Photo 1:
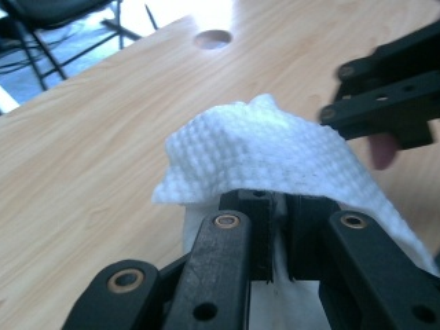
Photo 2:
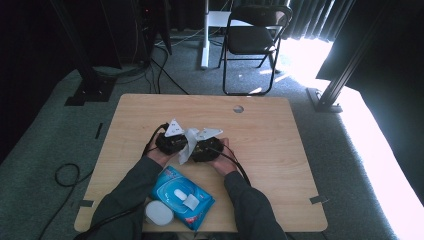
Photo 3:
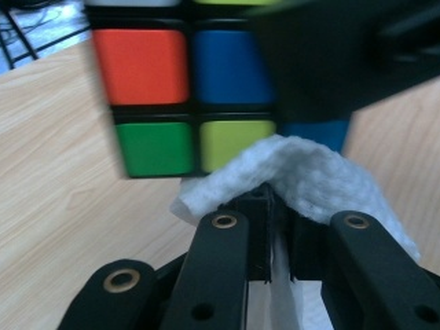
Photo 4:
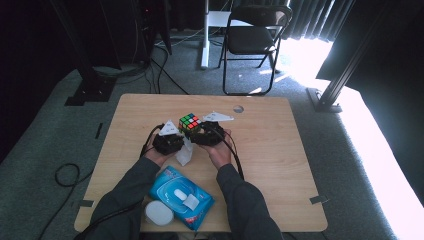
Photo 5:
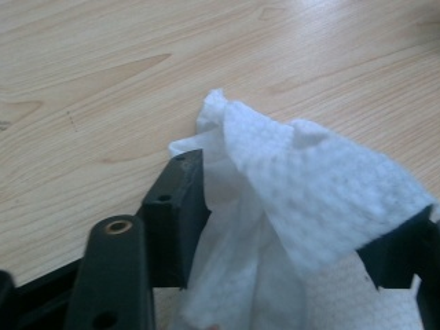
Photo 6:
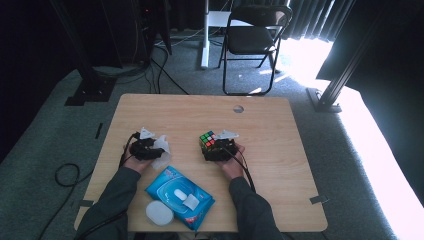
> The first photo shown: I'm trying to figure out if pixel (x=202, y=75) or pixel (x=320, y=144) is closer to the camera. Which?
pixel (x=320, y=144)
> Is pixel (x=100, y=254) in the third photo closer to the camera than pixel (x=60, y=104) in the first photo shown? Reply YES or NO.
YES
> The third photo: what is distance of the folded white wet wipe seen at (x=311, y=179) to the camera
90 millimetres
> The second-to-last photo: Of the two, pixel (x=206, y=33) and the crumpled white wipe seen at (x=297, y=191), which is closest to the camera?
the crumpled white wipe seen at (x=297, y=191)
